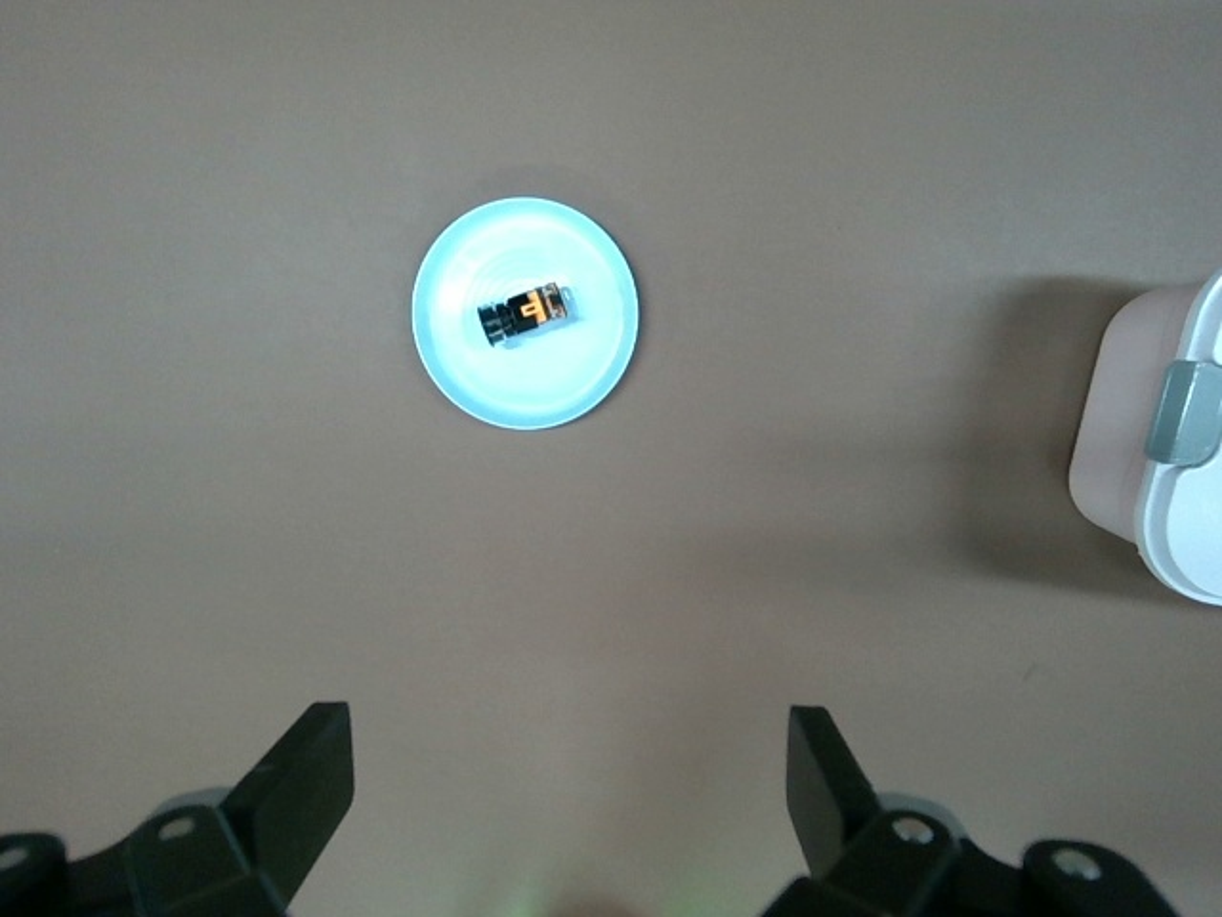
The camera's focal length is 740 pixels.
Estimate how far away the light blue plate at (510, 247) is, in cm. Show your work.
Physical span ≈ 18.4 cm
Edge pixels: (526, 199), (526, 428)
Apparent span = 428 - 199 = 229 px
Distance from the camera = focal length · physical span / apparent span = 740 · 18.4 / 229 = 59.5 cm
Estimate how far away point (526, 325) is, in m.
0.586
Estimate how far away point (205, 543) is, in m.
0.662
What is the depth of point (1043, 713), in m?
0.653
